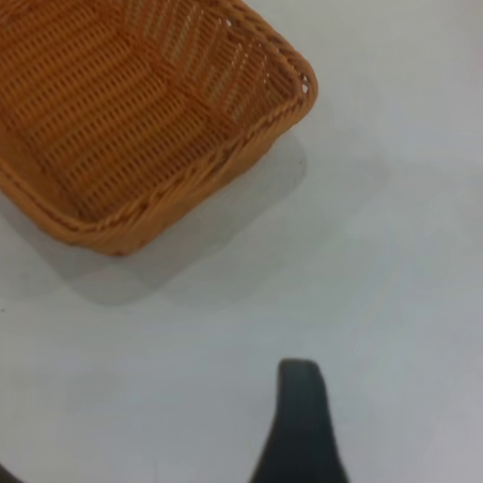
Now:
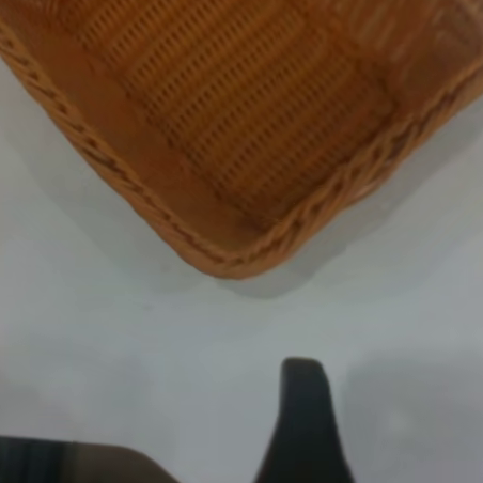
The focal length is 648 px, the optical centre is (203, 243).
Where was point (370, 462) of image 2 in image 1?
[202, 452]
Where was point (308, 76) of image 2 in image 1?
[167, 127]
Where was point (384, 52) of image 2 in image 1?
[227, 112]
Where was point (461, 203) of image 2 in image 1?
[286, 235]
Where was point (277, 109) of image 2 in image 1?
[139, 149]
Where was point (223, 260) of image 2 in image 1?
[78, 229]
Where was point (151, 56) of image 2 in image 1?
[33, 99]
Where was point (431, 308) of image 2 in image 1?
[260, 317]
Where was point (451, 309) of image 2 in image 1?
[277, 319]
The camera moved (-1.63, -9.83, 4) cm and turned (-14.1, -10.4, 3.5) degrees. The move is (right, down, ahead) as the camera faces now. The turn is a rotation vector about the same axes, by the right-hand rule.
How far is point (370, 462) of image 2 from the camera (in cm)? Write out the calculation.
Match in image 1: (202, 452)
Lens distortion: small
With the camera's turn undone = (202, 452) rotated by (14.1, 10.4, -3.5) degrees = (326, 284)
Parallax in y = 284 - 462 = -178 px
Pixels from centre = 284 - 243 = 41 px
Depth = (focal length * move down - pixels from centre * move ahead) / parallax = (648 * (-9.83) - 41 * 4) / (-178) = (-6369.84 - 164) / (-178) = -6533.84 / (-178) = 36.7 cm
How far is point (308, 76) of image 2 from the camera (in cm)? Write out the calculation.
Match in image 1: (167, 127)
Lens distortion: small
With the camera's turn undone = (167, 127) rotated by (14.1, 10.4, -3.5) degrees = (275, -51)
Parallax in y = -51 - 76 = -127 px
Pixels from centre = -51 - 243 = -294 px
Depth = (focal length * move down - pixels from centre * move ahead) / parallax = (648 * (-9.83) - (-294) * 4) / (-127) = (-6369.84 - (-1176)) / (-127) = -5193.84 / (-127) = 40.9 cm
